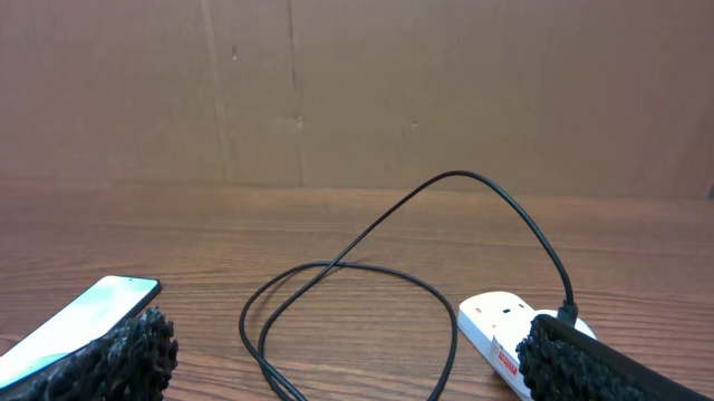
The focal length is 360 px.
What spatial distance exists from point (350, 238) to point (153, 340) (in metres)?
0.408

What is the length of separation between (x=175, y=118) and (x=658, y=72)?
0.759 metres

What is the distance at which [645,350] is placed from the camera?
31.0 cm

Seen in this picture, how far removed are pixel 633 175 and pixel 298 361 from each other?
0.584m

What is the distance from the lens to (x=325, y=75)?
57.4 cm

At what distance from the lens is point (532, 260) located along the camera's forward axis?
0.433 metres

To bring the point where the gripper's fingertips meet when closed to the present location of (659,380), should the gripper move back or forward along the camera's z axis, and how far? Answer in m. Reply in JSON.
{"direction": "back", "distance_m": 0.033}

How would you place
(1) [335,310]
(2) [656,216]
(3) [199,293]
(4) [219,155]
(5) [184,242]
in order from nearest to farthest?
1. (1) [335,310]
2. (3) [199,293]
3. (5) [184,242]
4. (2) [656,216]
5. (4) [219,155]

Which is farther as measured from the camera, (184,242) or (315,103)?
(315,103)

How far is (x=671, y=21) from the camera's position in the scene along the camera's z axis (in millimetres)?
481

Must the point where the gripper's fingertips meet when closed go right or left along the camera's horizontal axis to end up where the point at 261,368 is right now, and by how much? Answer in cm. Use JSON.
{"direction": "left", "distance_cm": 7.8}

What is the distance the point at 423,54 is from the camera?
54.1 cm

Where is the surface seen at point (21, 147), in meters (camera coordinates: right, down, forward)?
(-0.653, -0.102, 0.706)

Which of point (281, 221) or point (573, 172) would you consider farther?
point (573, 172)

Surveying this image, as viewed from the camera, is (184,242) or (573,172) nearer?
(184,242)

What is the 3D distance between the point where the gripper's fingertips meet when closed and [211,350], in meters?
0.279

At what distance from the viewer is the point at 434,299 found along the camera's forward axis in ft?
1.233

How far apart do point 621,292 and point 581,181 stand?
0.258 meters

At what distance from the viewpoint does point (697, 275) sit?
400 mm

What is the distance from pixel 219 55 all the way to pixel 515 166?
51.5cm

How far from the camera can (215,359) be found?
31.3cm

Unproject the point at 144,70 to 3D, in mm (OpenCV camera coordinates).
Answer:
(-355, -219, 610)

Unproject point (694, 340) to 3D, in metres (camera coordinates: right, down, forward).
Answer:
(0.303, 0.126, 0.320)

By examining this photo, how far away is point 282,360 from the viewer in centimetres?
31.0

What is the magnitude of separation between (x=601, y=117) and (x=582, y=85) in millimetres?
60

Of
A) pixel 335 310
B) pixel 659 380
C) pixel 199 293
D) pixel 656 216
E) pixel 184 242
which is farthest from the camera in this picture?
pixel 656 216

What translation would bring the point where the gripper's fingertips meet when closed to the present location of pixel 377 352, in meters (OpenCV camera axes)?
(0.021, 0.100, 0.222)
